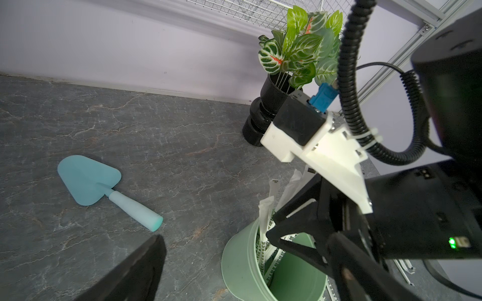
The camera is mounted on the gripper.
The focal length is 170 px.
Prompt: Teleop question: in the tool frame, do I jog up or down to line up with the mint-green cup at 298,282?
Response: Down

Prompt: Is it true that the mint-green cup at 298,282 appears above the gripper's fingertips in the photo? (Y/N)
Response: N

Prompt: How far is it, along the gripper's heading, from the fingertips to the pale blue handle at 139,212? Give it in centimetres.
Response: 14.9 centimetres

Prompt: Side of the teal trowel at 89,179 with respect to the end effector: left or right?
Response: Left

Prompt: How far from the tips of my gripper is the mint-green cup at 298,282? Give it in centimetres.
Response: 20.4 centimetres

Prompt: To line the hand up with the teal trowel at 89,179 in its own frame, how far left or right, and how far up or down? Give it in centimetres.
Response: 28.0 centimetres to the left and 9.8 centimetres down

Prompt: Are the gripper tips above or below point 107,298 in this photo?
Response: Above

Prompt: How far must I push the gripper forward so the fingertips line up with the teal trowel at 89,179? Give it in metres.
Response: 0.190 metres

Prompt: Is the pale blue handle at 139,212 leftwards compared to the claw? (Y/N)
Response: Y

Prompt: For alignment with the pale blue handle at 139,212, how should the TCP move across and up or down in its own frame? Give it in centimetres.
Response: 17.6 centimetres to the left and 13.4 centimetres down

